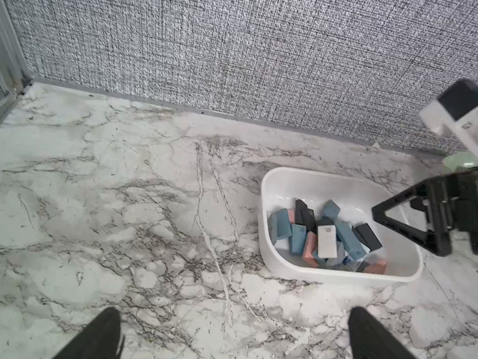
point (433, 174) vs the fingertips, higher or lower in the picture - higher
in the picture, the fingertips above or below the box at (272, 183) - below
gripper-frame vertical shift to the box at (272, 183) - 5 in down
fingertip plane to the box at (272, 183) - 13 in
